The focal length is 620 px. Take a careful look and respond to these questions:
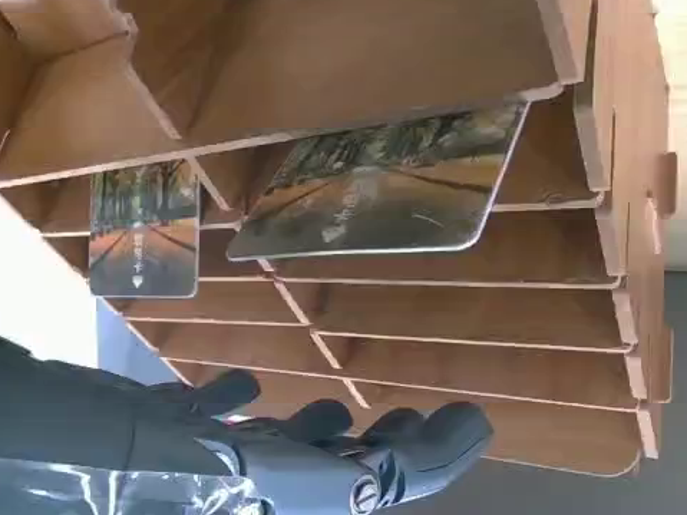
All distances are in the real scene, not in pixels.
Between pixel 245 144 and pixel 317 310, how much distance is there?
0.07 meters

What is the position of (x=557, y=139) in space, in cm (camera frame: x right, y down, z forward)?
(4.7, -2.6, 13.6)

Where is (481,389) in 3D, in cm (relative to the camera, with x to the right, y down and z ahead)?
(4.3, 4.2, 19.5)

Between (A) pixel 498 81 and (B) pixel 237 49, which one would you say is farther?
(B) pixel 237 49

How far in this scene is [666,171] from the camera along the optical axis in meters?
0.21

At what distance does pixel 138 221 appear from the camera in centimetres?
19.6

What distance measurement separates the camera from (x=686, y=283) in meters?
0.37

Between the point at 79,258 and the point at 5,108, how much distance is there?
60mm

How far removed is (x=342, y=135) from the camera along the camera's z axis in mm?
138

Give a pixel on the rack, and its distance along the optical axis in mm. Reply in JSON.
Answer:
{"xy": [398, 50], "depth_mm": 136}

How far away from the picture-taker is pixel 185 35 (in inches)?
6.45

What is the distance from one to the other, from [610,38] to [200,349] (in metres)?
0.19

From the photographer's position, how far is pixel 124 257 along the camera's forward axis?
19.9 cm

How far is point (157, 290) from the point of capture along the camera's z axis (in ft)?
0.62

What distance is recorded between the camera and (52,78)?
219mm

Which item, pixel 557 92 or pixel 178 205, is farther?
pixel 178 205

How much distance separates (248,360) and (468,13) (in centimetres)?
15.7
